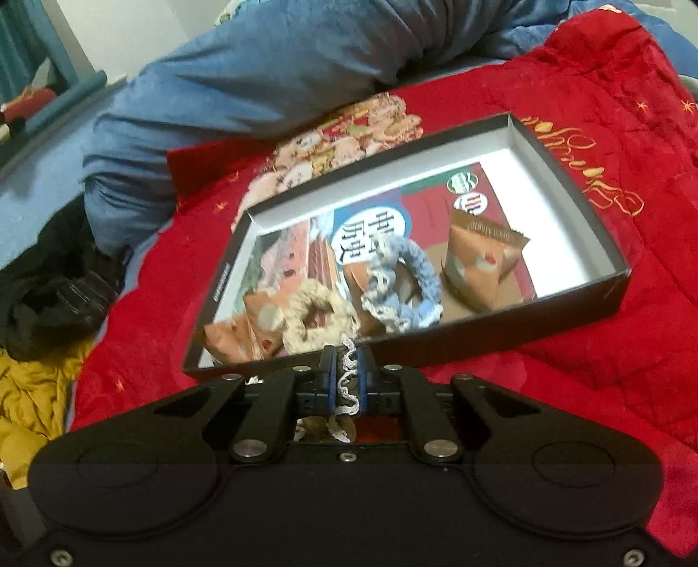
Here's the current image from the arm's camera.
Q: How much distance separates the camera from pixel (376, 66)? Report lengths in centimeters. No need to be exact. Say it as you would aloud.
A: fifty centimetres
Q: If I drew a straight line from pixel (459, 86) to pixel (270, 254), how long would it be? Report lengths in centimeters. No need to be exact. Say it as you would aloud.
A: forty-one centimetres
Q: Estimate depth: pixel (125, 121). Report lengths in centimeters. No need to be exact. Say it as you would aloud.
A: fifty centimetres
